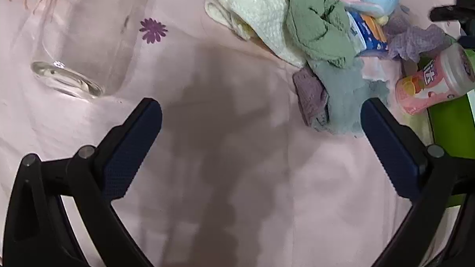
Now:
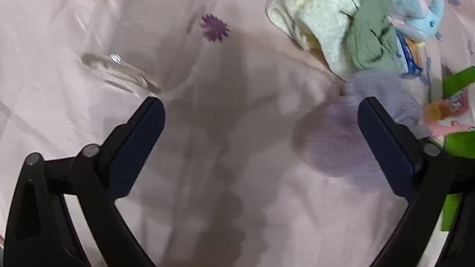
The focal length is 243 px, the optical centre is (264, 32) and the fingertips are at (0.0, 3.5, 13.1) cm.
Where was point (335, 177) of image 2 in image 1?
[307, 166]
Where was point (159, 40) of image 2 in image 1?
[101, 47]
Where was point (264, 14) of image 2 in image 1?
[203, 10]
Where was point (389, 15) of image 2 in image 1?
out of view
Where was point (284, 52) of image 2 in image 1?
[226, 45]
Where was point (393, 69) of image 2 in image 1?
[347, 46]
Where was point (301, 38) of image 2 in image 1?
[237, 28]
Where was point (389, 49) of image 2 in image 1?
[340, 27]
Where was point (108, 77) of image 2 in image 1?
[57, 84]
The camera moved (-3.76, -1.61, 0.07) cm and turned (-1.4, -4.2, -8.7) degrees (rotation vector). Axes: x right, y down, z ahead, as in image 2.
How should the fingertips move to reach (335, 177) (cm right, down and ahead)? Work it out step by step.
In image 1: (307, 166)
Lens distortion: too large to triangulate
Estimated depth ≈ 18.1 cm
Right of the camera ≈ 6.3 cm
Down from the camera ≈ 13.0 cm
From the fingertips = (right, down, depth) − fingertips = (6.3, 13.0, 18.1) − (0.0, 3.5, 13.1) = (6.3, 9.5, 5.0) cm
Is that point where the fingertips would close? no
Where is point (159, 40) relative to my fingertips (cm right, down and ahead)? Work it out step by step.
In image 1: (101, 47)
Lens distortion: too large to triangulate
Estimated depth ≈ 16.9 cm
Right of the camera ≈ -7.8 cm
Down from the camera ≈ 0.6 cm
From the fingertips = (right, down, depth) − fingertips = (-7.8, 0.6, 16.9) − (0.0, 3.5, 13.1) = (-7.8, -2.9, 3.8) cm
Is that point where the fingertips would close? no
